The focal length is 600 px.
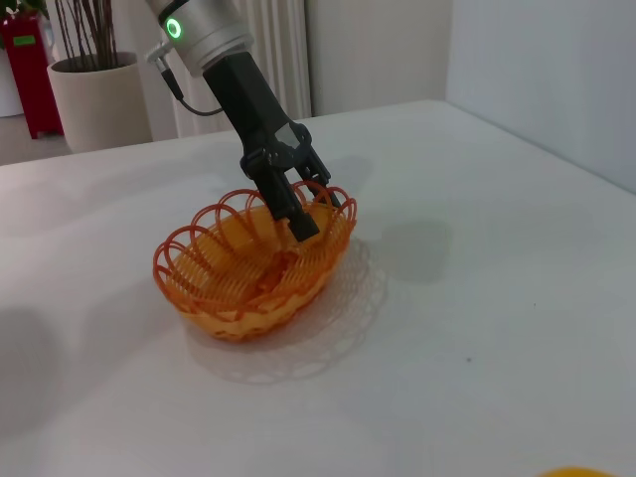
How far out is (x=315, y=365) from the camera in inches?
14.17

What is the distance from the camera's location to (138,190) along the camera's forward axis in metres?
0.611

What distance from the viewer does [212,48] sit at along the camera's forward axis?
38.6 centimetres

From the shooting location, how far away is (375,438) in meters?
0.308

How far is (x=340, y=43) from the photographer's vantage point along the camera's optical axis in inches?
58.59

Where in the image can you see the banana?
[576, 471]

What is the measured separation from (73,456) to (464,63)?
0.644 m

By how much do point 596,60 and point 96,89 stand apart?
5.580ft

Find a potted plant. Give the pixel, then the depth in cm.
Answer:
(93, 94), 192.5 cm

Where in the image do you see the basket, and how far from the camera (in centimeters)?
(248,269), 44.7 centimeters

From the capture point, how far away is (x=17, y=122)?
286.2cm

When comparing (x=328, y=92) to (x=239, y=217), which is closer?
(x=239, y=217)

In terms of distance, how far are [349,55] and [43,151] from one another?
1591 mm

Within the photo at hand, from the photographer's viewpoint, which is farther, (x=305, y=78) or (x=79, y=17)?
(x=79, y=17)

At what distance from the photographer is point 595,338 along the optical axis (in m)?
0.369

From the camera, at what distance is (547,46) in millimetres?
616

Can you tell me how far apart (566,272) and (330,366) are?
19.4 centimetres

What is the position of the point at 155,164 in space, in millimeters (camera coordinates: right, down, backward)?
(-188, -84, -671)

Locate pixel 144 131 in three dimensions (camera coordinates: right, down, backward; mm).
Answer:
(-611, -368, -2054)

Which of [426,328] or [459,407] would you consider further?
[426,328]
